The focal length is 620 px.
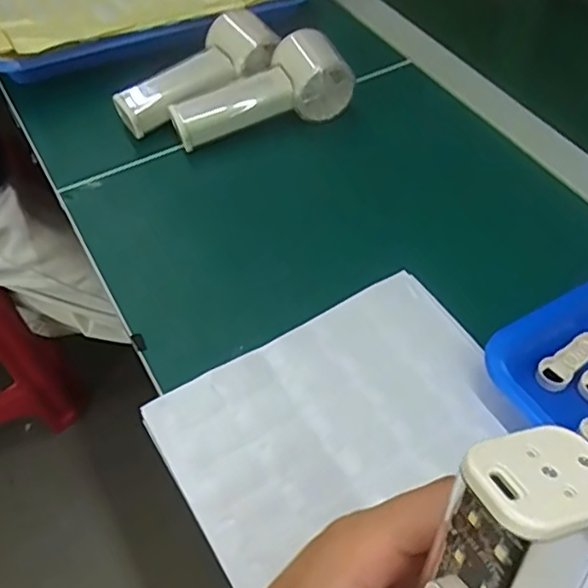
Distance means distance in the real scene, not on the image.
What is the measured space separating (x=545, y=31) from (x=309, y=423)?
0.992 metres

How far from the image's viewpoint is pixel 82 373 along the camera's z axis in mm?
1244

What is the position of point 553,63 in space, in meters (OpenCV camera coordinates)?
(0.460, -0.409, 1.101)

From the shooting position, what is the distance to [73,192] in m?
0.501

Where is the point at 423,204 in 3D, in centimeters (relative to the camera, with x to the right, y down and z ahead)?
(12.5, -8.7, 60.0)

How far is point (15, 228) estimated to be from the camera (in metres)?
0.799

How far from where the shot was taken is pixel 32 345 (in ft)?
3.741

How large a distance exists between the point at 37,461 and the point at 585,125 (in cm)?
117.1

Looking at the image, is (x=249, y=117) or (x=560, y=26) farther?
(x=560, y=26)

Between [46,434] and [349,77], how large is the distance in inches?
35.79

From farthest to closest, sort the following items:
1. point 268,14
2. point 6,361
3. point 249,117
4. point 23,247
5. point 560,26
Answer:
point 6,361
point 560,26
point 23,247
point 268,14
point 249,117

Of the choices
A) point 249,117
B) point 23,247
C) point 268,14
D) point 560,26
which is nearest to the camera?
point 249,117

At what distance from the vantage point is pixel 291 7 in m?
0.607

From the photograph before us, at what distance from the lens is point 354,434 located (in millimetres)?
362

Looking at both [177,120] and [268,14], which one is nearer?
[177,120]

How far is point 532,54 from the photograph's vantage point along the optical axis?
1.110m

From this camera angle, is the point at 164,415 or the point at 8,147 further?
the point at 8,147

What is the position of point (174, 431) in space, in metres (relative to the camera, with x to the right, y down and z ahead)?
(-0.069, 0.080, 0.360)

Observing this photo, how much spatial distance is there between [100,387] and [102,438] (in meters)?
0.184

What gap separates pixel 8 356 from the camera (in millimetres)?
1161

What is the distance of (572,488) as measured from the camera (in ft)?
0.514

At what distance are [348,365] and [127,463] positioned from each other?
2.801 feet

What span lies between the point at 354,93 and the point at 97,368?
0.892 metres
